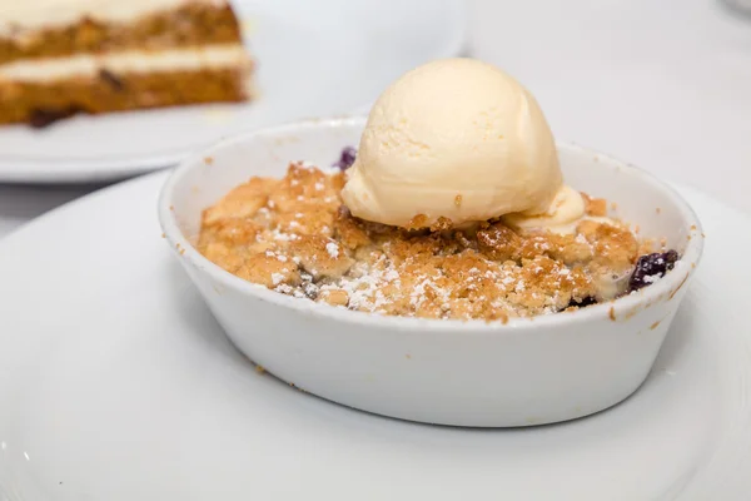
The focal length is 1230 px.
depth of the crumble dessert located at 418,261 ... 334 mm
the scoop of vanilla ice cream z distance from camera ... 331 mm
distance from camera to the spot at pixel 180,406 ... 330 mm
the spot at pixel 583,367 camera distance ... 306 mm
distance from camera to the spot at pixel 73,427 ... 320 mm
camera depth of the spot at pixel 503,326 ... 294 mm
